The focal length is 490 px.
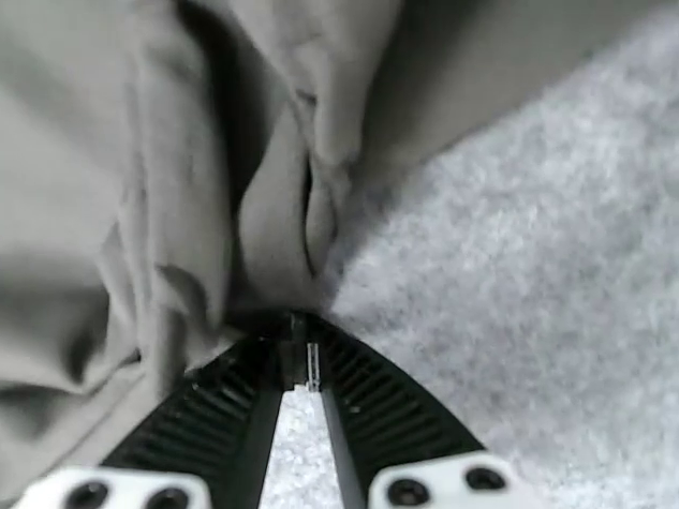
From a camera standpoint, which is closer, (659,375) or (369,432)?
(369,432)

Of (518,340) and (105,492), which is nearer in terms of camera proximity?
(105,492)

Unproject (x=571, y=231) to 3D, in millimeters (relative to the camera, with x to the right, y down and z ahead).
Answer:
(60, -6, 128)

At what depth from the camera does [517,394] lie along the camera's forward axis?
145 mm

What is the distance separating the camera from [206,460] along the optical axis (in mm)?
82

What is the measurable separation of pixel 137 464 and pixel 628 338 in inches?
4.96

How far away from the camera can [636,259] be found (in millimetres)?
129

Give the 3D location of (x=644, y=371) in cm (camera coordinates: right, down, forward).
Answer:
(8.6, 3.3, 14.0)

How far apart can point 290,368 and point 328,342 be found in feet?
0.041

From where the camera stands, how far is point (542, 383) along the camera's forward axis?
0.143 m

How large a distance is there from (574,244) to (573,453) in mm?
69

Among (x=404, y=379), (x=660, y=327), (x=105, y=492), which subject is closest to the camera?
(x=105, y=492)

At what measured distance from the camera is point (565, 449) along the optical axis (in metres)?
0.152

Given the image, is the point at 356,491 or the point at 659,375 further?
the point at 659,375

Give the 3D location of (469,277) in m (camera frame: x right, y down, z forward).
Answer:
(0.036, 0.006, 0.135)

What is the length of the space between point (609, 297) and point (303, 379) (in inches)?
3.31

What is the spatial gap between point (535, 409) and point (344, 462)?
0.270ft

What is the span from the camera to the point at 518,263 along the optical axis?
0.131 metres

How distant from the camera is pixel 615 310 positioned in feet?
0.438

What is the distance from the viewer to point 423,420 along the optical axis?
0.092 meters

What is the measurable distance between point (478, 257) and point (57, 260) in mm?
127

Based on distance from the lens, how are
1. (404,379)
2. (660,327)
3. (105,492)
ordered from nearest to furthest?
(105,492)
(404,379)
(660,327)

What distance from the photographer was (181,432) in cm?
8.8
